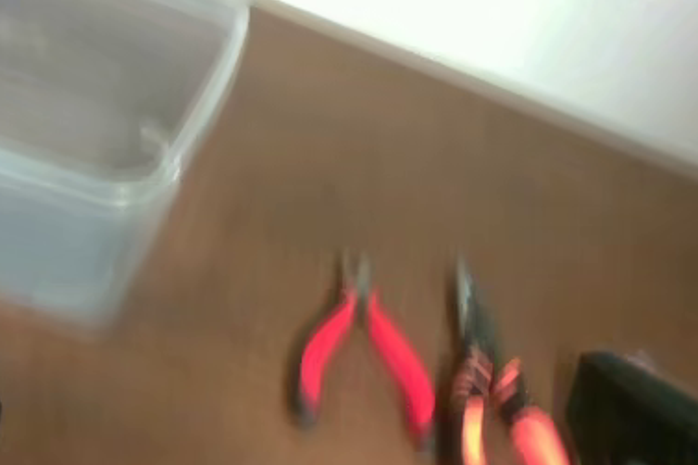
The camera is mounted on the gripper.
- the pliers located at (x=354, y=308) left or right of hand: right
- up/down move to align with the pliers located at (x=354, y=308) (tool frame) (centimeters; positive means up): -13.6
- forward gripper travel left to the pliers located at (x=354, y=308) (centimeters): 19.0
